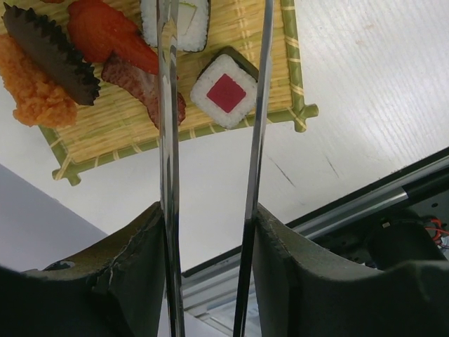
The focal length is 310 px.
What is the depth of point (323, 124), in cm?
26.1
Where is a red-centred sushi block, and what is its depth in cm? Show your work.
Position in the image: (226, 91)
Edges: (207, 113), (251, 63)
Span in pixels = sqrt((251 - 207)^2 + (113 - 63)^2) = 67 px
Actual span: about 4.5 cm
Depth = focal length * actual span / span in pixels = 310 * 4.5 / 67 = 20.8 cm
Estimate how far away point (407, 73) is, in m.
0.231
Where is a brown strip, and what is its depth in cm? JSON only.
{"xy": [139, 81], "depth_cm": 22.0}
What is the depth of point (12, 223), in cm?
31.5
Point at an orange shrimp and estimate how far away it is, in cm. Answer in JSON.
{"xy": [34, 91], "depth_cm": 20.3}
